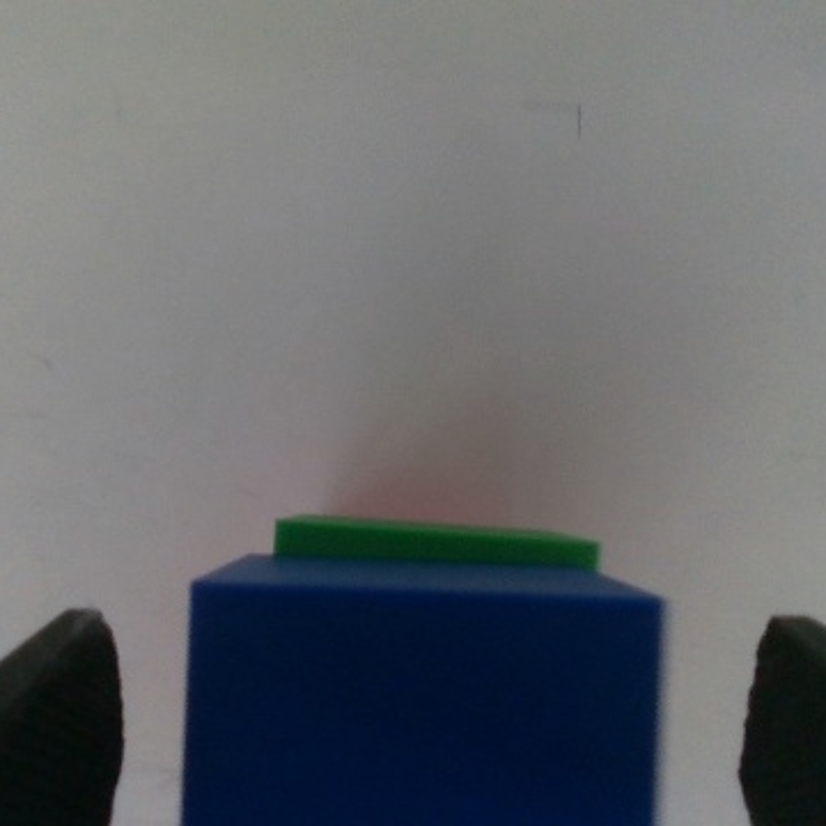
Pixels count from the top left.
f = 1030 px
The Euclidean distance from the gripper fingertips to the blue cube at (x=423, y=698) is 0.3 in.
